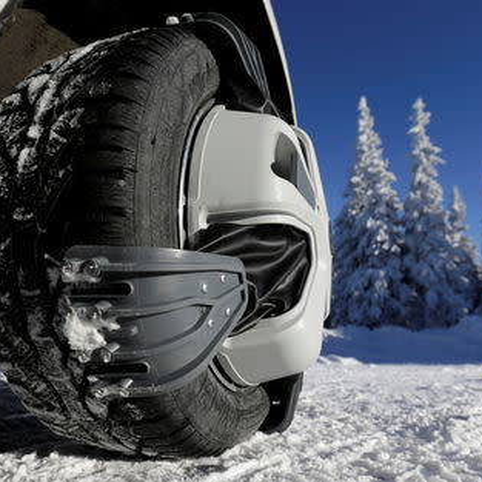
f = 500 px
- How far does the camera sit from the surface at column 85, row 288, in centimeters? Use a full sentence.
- The range from the camera to the surface at column 85, row 288 is 72.1 cm.
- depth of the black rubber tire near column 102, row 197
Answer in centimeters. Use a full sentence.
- Looking through the camera, the black rubber tire near column 102, row 197 is about 73.5 cm away.
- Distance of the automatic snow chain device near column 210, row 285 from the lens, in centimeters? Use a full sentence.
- In camera coordinates, the automatic snow chain device near column 210, row 285 has a depth of 75.4 cm.
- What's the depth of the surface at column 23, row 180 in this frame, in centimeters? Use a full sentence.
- From where the picture was taken, the surface at column 23, row 180 is about 75.1 cm away.
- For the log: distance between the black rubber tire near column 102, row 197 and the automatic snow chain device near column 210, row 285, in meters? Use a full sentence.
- The estimated distance from the automatic snow chain device near column 210, row 285 to the black rubber tire near column 102, row 197 is 0.205 m.
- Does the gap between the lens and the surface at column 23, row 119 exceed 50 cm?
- yes
